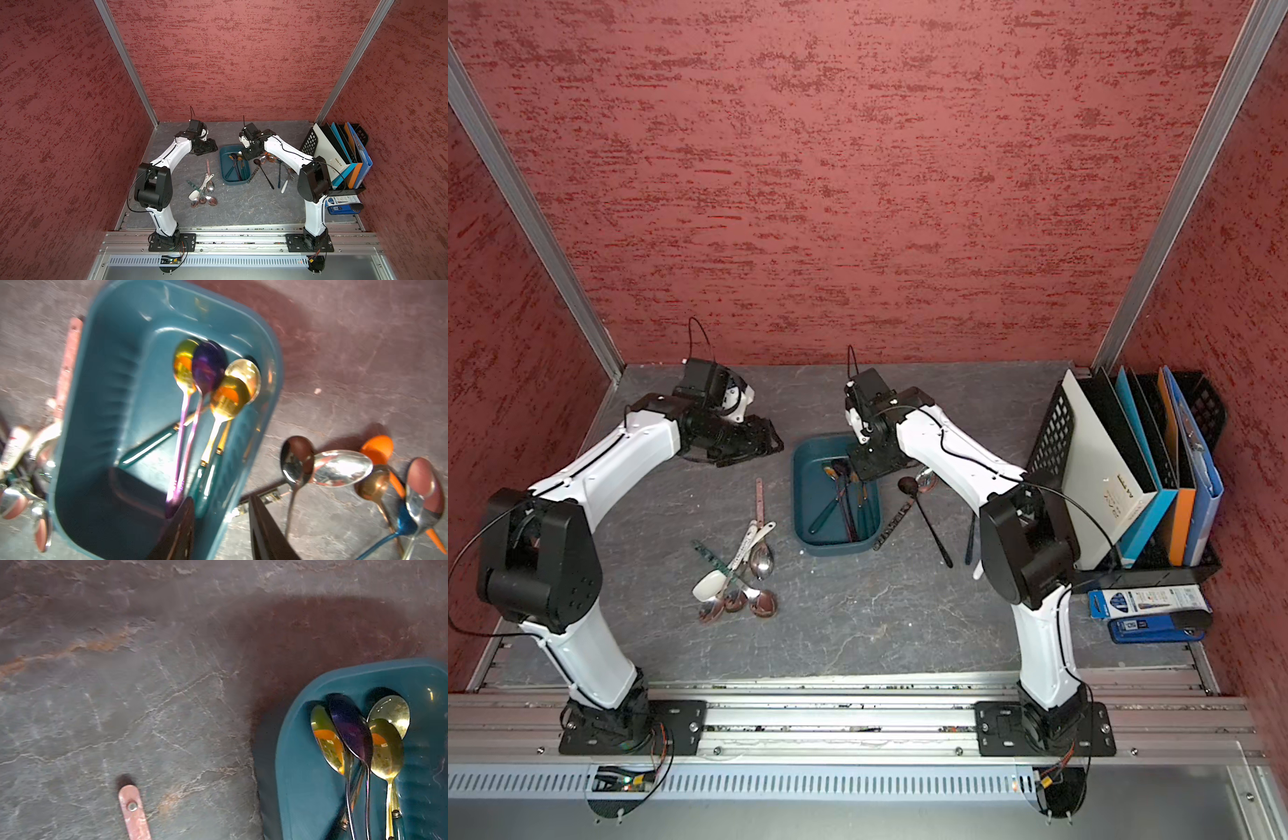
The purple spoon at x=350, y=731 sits 226 mm from the camera.
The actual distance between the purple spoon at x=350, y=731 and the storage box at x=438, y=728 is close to 75 mm.
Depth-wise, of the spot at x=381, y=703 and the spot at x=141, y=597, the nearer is the spot at x=141, y=597.
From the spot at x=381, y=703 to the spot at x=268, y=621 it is 111 mm.
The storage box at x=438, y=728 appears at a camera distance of 225 mm.
